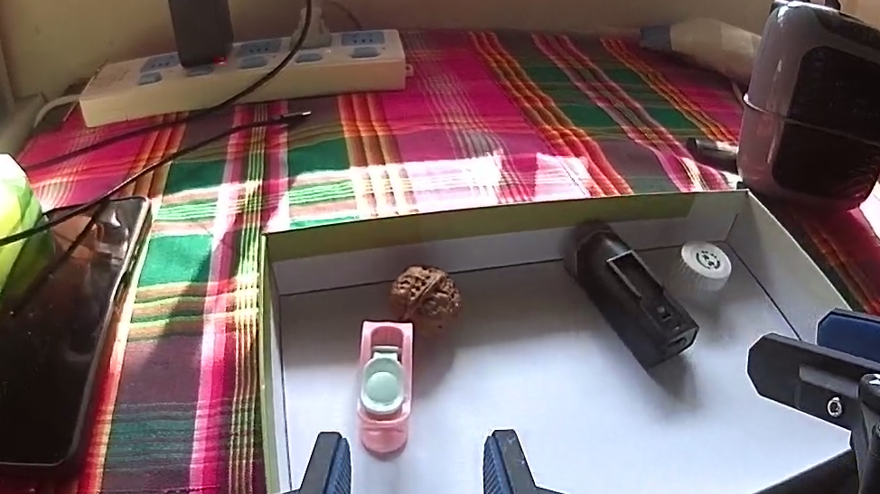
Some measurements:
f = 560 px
Horizontal move in the image needed to bring the shallow white tray at (594, 415) to the brown walnut at (423, 298): left.
The vertical direction in the picture that takes the white round cap at (704, 271) to the pale green disc at (388, 388) is down.
The horizontal direction the brown walnut at (423, 298) must move in the image to reach the white round cap at (704, 271) is right.
To place the pale green disc at (388, 388) at the white round cap at (704, 271), the robot would have to move it horizontally to the right in the image.
If the robot picked up the phone at (45, 341), it would carry it to the shallow white tray at (594, 415) by moving it to the right in the frame.
